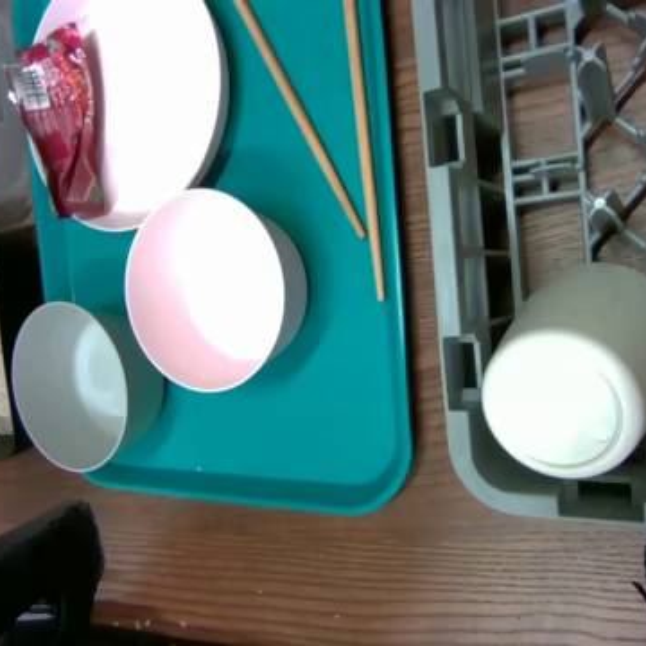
<question>Would you agree or disagree that, from the camera's view, the red wrapper at <51, 83> is not on the gripper's right?
(A) agree
(B) disagree</question>
<answer>(A) agree</answer>
<question>If the camera's near clipping plane were pushed steadily outward, which of the white cup at <589, 357> or the red wrapper at <51, 83> would get clipped first?
(A) the red wrapper
(B) the white cup</question>
<answer>(B) the white cup</answer>
<question>If this photo were flipped vertically, would the white cup at <589, 357> appear on the right or left side of the gripper?
(A) right
(B) left</question>
<answer>(A) right</answer>
<question>If a text caption were centered exactly between the white cup at <589, 357> and the red wrapper at <51, 83>, on which side of the caption would the white cup at <589, 357> be: right or left?
(A) right
(B) left</question>
<answer>(A) right</answer>
<question>If a photographer sorted just the white cup at <589, 357> and the red wrapper at <51, 83> into near and far layers, would the white cup at <589, 357> go in the foreground or the background?
(A) the foreground
(B) the background</question>
<answer>(A) the foreground</answer>
